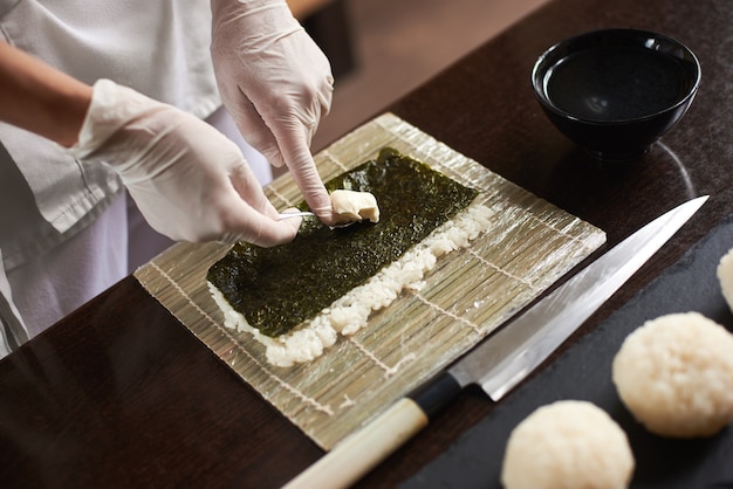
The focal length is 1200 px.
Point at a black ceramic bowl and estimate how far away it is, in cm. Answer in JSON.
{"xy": [616, 89], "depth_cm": 85.3}
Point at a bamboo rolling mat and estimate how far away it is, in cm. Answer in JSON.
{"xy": [409, 317], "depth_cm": 77.6}
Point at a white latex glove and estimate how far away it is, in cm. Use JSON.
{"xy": [179, 171], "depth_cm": 75.8}
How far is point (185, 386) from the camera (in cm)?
75.9
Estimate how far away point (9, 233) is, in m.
0.897
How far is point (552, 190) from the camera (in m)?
0.844
